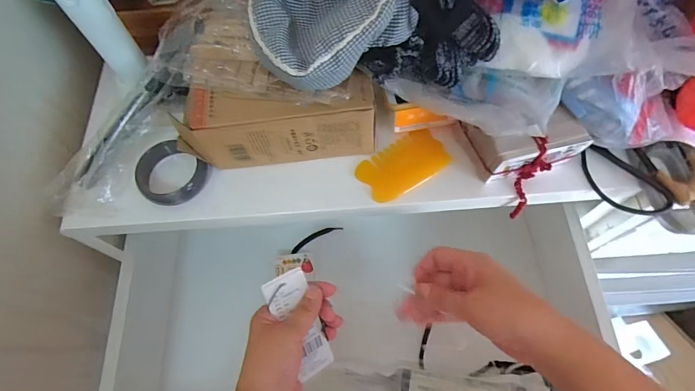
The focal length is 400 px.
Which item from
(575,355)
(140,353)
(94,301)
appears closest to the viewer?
(575,355)

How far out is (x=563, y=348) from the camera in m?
0.294

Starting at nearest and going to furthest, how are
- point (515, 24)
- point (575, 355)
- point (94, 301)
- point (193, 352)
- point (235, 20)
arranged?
1. point (575, 355)
2. point (515, 24)
3. point (235, 20)
4. point (193, 352)
5. point (94, 301)

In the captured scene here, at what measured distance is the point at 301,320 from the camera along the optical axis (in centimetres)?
35.7

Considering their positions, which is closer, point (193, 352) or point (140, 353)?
point (140, 353)

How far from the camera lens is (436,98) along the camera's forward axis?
34.8 cm

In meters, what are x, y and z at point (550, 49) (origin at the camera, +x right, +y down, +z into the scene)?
(0.161, -0.116, 0.316)

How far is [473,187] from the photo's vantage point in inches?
16.01

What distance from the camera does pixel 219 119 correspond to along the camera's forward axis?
352mm

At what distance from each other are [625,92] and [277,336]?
34.8 centimetres

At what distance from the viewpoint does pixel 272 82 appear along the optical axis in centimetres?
34.5

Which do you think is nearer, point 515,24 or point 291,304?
point 515,24

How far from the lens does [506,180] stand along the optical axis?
1.305ft

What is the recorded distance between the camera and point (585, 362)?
288 mm

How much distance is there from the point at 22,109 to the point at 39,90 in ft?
0.103

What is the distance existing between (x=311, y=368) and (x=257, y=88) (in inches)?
10.42

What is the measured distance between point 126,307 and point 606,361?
0.445 metres

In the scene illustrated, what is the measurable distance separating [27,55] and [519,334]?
1.760ft

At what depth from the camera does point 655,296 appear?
0.941 metres

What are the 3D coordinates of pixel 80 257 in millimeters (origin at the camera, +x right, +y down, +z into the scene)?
(-376, 88, 561)

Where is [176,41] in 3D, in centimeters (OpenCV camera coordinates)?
(-14.5, -13.0, 33.7)

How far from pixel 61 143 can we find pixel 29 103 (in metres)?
0.054

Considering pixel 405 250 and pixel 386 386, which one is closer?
pixel 386 386
